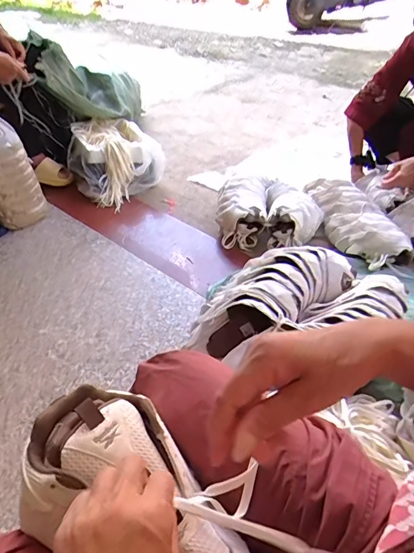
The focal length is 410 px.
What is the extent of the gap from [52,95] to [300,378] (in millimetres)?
1532

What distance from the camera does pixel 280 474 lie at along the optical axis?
37.1 centimetres

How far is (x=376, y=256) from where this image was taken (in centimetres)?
129.6

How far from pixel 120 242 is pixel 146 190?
1.069 ft

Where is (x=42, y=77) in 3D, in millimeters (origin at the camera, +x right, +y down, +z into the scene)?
(-580, -704, 1448)

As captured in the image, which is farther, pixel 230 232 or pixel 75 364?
pixel 230 232

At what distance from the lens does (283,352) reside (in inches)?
10.81

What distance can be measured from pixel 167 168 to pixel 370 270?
3.450ft

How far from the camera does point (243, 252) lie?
1.305m

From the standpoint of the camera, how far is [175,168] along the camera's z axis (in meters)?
1.934

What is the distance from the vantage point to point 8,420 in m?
0.896

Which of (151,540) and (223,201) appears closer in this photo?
(151,540)

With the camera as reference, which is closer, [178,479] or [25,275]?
[178,479]

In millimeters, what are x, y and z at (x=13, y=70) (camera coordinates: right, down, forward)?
(-589, -628, 1250)

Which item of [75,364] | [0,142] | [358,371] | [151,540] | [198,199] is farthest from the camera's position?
[198,199]

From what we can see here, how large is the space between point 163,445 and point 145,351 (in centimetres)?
67.2

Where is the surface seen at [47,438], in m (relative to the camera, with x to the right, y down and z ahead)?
(-0.140, 0.142, 0.360)

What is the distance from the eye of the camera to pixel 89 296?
46.13 inches

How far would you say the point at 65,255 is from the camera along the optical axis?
1321mm

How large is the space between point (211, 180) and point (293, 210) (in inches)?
23.69

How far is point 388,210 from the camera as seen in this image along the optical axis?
4.915ft

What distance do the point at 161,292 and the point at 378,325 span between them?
90.8 cm

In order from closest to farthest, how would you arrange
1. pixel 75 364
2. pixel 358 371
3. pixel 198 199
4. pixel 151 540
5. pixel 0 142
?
pixel 151 540 → pixel 358 371 → pixel 75 364 → pixel 0 142 → pixel 198 199
